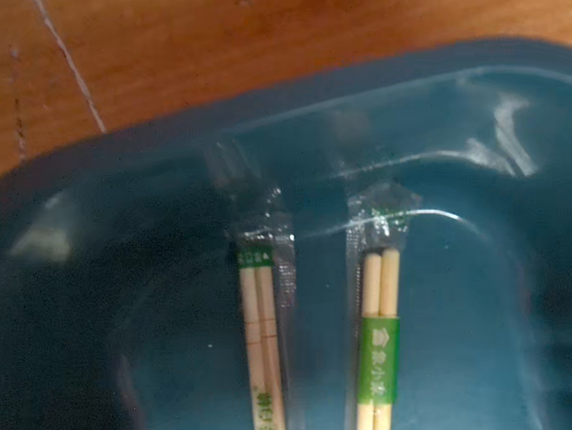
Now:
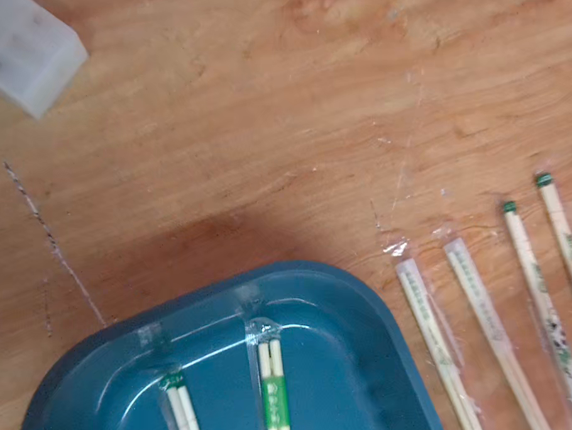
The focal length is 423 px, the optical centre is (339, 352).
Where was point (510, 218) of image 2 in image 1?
out of view
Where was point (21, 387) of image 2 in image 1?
out of view
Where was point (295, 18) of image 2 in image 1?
out of view
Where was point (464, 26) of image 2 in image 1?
out of view
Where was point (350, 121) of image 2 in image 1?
out of view
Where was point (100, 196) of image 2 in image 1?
out of view
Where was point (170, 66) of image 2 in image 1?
out of view
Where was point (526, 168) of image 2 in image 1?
out of view
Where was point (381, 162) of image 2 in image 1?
out of view
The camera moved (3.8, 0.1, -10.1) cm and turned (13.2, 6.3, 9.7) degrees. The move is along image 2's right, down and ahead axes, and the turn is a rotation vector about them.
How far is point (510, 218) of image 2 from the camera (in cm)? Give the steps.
In image 1: out of view, so can't triangulate
Estimated depth ≈ 28.1 cm
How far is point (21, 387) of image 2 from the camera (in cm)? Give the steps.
In image 1: out of view, so can't triangulate
Estimated depth ≈ 22.3 cm
